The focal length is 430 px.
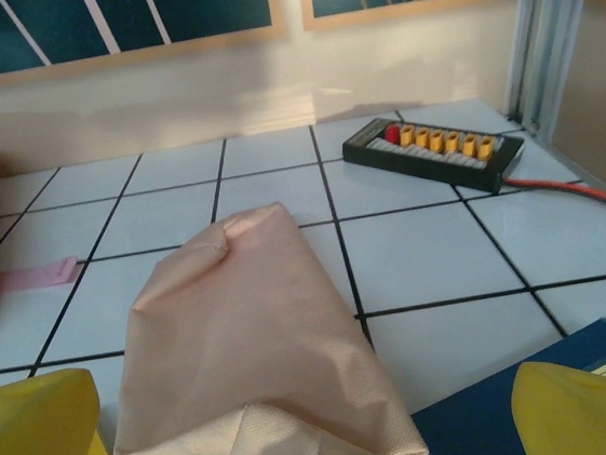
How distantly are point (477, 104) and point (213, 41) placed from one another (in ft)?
0.97

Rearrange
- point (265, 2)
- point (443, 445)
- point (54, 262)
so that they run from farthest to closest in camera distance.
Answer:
point (265, 2) → point (54, 262) → point (443, 445)

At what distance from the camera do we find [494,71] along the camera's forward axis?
1.572ft

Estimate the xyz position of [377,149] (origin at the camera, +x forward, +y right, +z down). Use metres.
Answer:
(0.383, 0.066, -0.069)

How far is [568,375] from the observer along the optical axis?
82mm

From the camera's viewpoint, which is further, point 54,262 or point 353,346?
point 54,262

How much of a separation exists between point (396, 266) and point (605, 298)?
0.12 metres

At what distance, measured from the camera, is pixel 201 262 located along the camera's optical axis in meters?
0.27

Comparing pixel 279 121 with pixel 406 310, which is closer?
pixel 406 310

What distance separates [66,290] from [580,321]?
0.33 m

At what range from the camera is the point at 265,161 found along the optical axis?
0.43m

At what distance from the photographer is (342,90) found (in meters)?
0.48

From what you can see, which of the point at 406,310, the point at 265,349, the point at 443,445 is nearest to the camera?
the point at 443,445

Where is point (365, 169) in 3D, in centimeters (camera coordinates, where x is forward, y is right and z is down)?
(39.1, 5.7, -5.3)

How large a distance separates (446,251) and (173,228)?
8.55 inches

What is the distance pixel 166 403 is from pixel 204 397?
0.065ft

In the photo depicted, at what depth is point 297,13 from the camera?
1.406 feet

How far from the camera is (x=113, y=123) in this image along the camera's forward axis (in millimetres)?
473

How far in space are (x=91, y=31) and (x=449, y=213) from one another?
38.4 centimetres

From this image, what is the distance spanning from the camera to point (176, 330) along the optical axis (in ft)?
0.78

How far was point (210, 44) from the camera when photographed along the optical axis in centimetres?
43.7

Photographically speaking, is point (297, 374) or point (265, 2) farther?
point (265, 2)

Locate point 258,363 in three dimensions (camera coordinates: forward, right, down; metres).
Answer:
(0.197, -0.021, 0.063)
